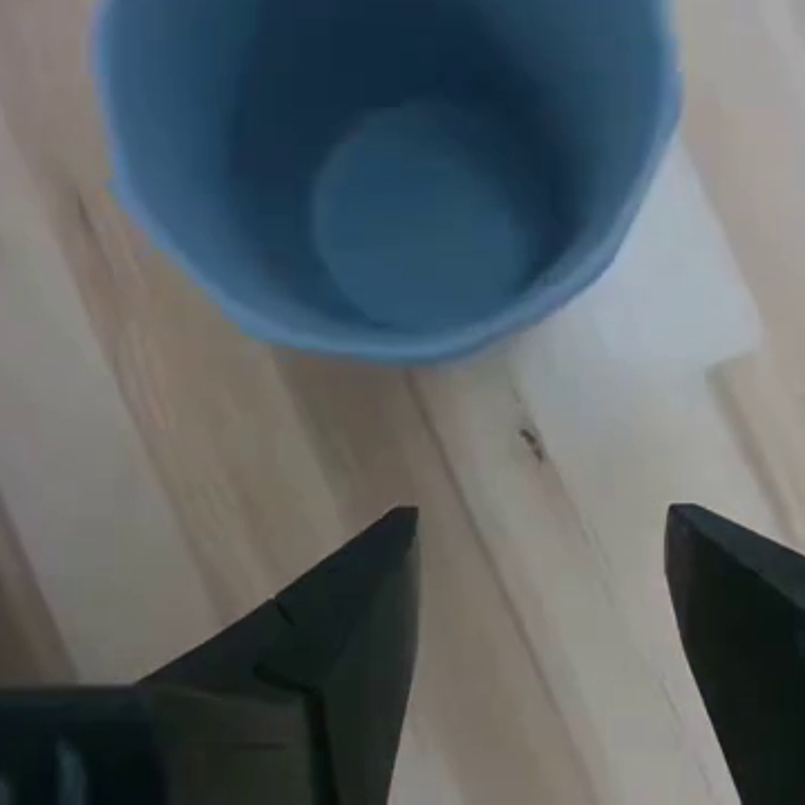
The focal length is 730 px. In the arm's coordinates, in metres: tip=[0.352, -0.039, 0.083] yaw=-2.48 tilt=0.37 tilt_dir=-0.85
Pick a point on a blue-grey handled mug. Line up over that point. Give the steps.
Blue-grey handled mug: at (385, 155)
Spot straight below the gripper: (519, 476)
Error right in the image ≈ -0.038 m
Error up in the image ≈ 0.091 m
Image right, in the arm's axes = (cos(yaw), sin(yaw)) = (cos(-2.48), sin(-2.48)) = (-0.789, -0.614)
Image up, in the arm's axes = (-sin(yaw), cos(yaw)) = (0.614, -0.789)
Move = error right * image right + error up * image up = -0.038 * (-0.789, -0.614) + 0.091 * (0.614, -0.789) = (0.086, -0.048) m
Goal = tip + move = (0.352, -0.039) + (0.086, -0.048) = (0.438, -0.087) m
Distance to move = sqrt(0.086^2 + (-0.048)^2) = 0.098 m
Lined up already (within 0.02 m)? 0.098 >= 0.02, so no
